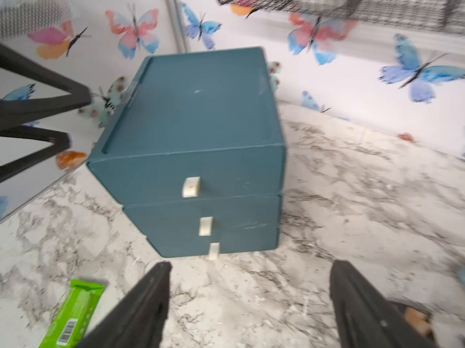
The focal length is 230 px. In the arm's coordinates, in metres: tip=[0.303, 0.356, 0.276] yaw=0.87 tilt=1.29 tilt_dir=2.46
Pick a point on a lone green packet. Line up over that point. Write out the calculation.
Lone green packet: at (73, 317)
Spot straight below the gripper: below the image
Offset right in the image ≈ -0.250 m
Offset up in the image ≈ 0.042 m
Image right, in the arm's axes = (cos(yaw), sin(yaw)) = (cos(0.87), sin(0.87)) = (0.645, 0.764)
Image up, in the arm's axes = (-sin(yaw), cos(yaw)) = (-0.764, 0.645)
Move = offset right × image right + offset up × image up = -0.250 × (0.645, 0.764) + 0.042 × (-0.764, 0.645) = (-0.193, -0.164) m
Goal = tip + move = (0.303, 0.356) + (-0.193, -0.164) = (0.110, 0.192) m
Length of the move = √((-0.193)² + (-0.164)²) = 0.253 m
Lined up to begin with (within 0.02 m)? 0.253 ≥ 0.02, so no
